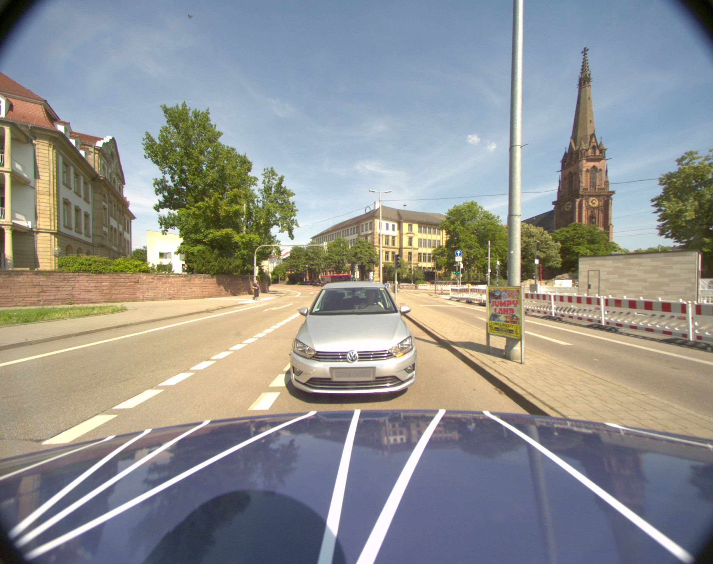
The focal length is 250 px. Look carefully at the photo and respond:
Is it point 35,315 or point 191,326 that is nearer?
point 191,326

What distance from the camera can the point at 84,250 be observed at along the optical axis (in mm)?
29859

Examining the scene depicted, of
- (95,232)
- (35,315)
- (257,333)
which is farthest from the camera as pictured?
(95,232)

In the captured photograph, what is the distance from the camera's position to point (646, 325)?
372 inches

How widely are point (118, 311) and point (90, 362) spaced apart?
9559 millimetres

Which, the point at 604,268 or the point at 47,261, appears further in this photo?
the point at 47,261

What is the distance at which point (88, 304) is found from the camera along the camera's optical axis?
671 inches

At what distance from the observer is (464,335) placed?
6.90 meters

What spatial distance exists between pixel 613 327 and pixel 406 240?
67.0 meters

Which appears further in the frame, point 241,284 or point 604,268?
point 241,284

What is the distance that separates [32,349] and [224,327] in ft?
15.6

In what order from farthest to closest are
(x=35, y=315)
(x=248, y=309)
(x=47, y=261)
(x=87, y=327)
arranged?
1. (x=47, y=261)
2. (x=248, y=309)
3. (x=35, y=315)
4. (x=87, y=327)

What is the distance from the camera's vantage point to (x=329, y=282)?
180 feet

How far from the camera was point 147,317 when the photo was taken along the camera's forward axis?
40.1 ft

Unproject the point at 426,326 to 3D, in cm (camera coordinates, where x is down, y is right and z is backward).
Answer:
(139, 232, -845)

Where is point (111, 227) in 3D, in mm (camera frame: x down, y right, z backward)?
(-8787, -37517, -38166)

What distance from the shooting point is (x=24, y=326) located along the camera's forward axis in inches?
354

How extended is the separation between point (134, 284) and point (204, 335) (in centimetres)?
1584

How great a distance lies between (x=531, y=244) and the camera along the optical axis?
55.2m

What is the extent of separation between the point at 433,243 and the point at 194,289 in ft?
225

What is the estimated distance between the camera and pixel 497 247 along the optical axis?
54.8 m

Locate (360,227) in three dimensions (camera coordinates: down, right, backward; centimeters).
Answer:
(-1705, 67, -7522)

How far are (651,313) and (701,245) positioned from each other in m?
49.2
